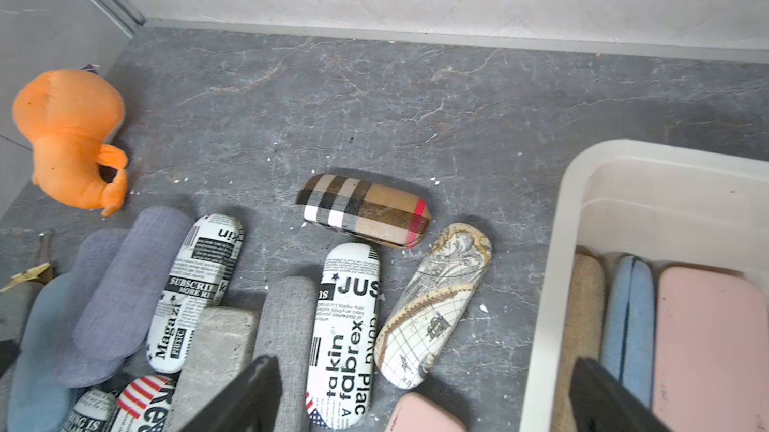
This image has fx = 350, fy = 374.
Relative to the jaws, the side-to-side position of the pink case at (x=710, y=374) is two hundred three millimetres to the right.
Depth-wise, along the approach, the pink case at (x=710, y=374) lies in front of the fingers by one hundred five millimetres.
